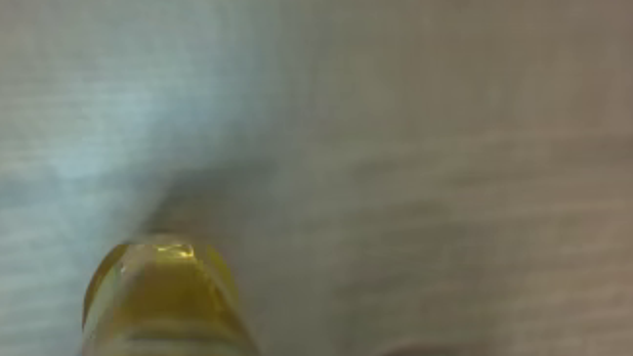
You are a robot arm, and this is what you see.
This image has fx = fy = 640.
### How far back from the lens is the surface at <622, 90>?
Roughly 305mm from the viewpoint.

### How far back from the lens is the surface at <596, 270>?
Roughly 304mm from the viewpoint.

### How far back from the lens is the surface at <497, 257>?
Roughly 293mm from the viewpoint.

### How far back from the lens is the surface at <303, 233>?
Roughly 273mm from the viewpoint.

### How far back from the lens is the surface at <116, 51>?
Roughly 253mm from the viewpoint.

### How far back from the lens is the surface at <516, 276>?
Roughly 295mm from the viewpoint.

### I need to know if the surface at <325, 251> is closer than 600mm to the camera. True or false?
True.

